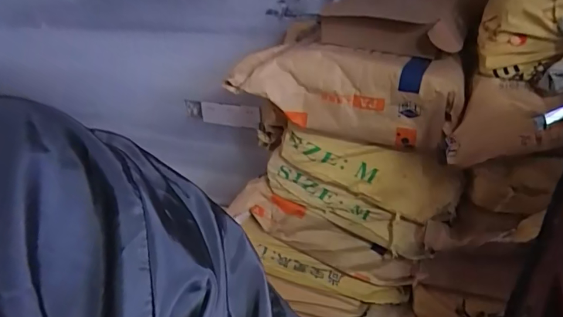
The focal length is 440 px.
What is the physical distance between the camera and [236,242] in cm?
26.3

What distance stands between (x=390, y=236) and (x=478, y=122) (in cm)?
37.0

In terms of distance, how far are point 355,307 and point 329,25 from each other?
83.3cm

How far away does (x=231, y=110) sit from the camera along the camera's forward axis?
1.864m

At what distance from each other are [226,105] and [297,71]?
89.0 centimetres

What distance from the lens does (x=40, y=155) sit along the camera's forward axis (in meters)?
0.182

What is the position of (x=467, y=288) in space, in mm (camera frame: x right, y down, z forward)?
(473, 330, 1119)

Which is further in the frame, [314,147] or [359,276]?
[359,276]

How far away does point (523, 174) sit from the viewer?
0.920 meters

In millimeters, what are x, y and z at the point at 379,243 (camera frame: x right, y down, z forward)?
(258, 224, 1165)

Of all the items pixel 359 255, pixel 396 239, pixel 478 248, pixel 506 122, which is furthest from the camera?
pixel 359 255

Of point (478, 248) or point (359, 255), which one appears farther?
point (359, 255)

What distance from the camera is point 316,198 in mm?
1203

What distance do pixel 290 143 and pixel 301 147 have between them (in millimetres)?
43

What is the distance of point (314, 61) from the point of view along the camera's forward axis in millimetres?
998

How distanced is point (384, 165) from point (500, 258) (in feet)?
1.103

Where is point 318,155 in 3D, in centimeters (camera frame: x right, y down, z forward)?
(9.3, -0.7, 110.3)

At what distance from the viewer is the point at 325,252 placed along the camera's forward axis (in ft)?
4.225

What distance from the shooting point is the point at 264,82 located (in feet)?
3.369

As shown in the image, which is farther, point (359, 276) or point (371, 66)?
point (359, 276)

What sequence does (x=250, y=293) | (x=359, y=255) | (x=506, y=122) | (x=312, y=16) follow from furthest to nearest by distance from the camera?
(x=312, y=16)
(x=359, y=255)
(x=506, y=122)
(x=250, y=293)

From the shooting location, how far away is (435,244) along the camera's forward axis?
0.977 m

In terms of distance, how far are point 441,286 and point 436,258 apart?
0.117m
